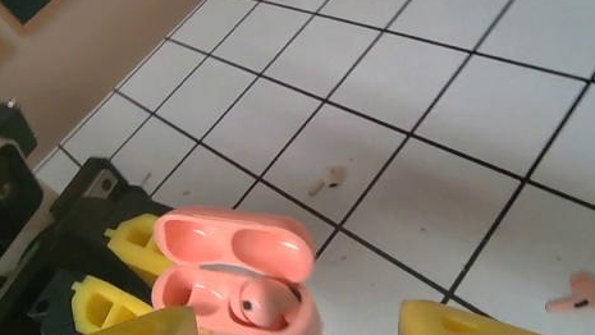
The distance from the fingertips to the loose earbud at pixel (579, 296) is 27.8 centimetres.
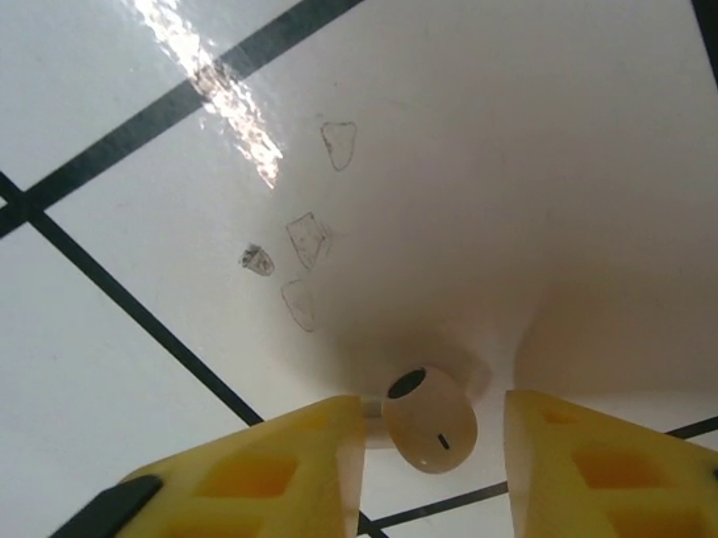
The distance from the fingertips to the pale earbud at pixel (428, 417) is 0.5 centimetres.
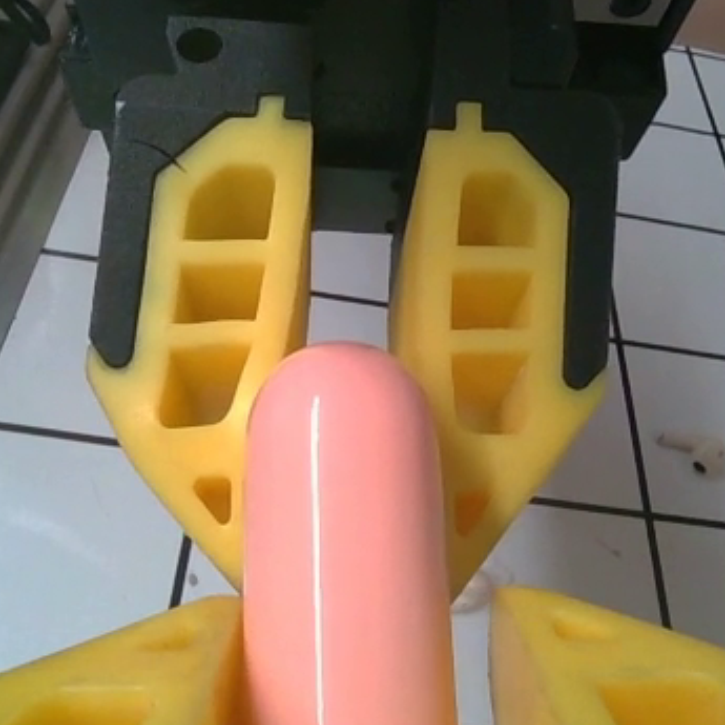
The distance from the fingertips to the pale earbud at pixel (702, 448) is 34.7 centimetres.
